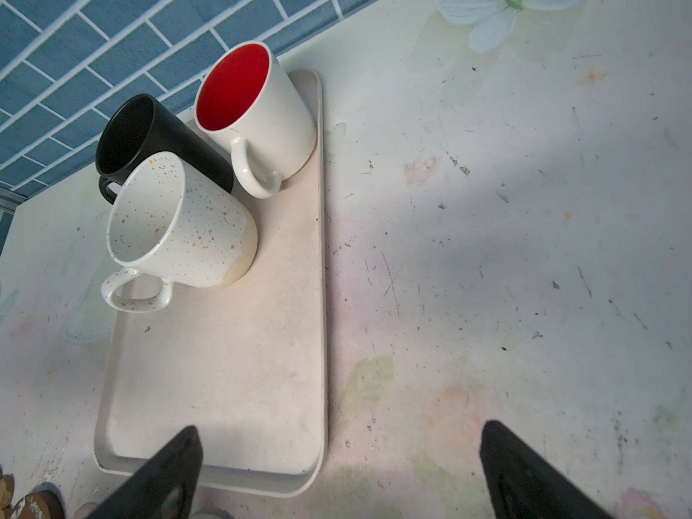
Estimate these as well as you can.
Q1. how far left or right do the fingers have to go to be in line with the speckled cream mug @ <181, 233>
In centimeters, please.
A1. 11.1 cm to the left, roughly.

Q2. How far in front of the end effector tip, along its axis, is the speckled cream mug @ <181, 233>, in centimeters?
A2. 14.0 cm in the pointing direction.

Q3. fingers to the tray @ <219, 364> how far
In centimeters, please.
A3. Around 21.2 cm, I'd say.

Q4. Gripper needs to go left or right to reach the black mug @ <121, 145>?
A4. My answer: left.

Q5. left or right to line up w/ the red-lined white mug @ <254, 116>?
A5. Pretty sure it's left.

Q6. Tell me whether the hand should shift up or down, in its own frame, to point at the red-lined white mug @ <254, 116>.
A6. Shift up.

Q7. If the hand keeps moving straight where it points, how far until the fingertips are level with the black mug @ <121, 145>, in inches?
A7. About 9.9 in.

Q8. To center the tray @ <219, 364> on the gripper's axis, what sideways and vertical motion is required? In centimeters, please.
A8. The sideways and vertical offset from the gripper's axis to the tray @ <219, 364> is 10.8 cm to the left and 10.8 cm down.

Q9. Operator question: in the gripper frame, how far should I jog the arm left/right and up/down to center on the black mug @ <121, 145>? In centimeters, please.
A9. Shift 21.2 cm to the left and 6.3 cm up.

